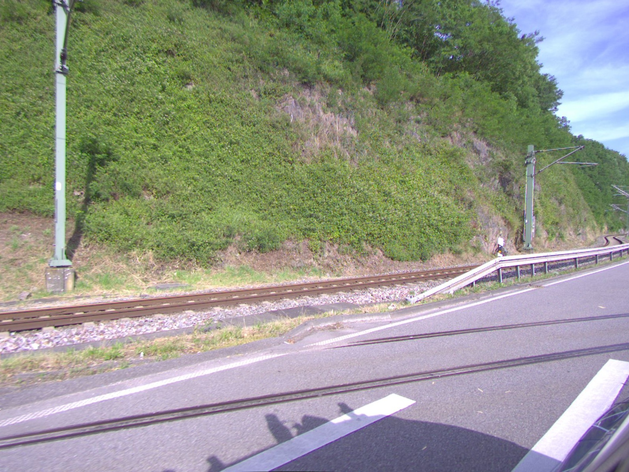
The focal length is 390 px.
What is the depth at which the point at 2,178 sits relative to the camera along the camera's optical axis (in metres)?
12.5

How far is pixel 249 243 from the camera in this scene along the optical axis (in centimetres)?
1401

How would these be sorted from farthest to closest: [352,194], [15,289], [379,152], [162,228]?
[379,152] → [352,194] → [162,228] → [15,289]

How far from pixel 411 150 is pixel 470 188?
500cm

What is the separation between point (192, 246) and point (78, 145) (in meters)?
6.22

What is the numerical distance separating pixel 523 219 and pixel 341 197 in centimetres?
1818

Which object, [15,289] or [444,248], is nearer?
[15,289]

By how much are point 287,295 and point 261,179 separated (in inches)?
381

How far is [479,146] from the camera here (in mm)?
32309

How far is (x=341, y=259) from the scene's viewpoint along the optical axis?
16528mm

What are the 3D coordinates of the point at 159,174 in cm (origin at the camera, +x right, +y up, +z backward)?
(-620, 238, -1526)

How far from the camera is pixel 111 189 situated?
13.5 metres

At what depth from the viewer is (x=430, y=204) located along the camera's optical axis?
23.0 m

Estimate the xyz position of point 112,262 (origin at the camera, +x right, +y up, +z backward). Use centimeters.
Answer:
(-602, -75, -1129)

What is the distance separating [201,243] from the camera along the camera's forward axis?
42.6 feet

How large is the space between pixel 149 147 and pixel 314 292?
11.1 metres

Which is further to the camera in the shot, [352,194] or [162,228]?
[352,194]

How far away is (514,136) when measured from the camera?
38554 millimetres

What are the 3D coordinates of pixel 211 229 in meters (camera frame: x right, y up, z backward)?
(-3.71, 0.24, -13.83)

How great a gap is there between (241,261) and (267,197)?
15.6 feet

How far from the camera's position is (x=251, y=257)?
13940 mm

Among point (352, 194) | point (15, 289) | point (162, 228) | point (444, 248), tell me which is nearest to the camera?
point (15, 289)

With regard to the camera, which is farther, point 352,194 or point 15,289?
point 352,194
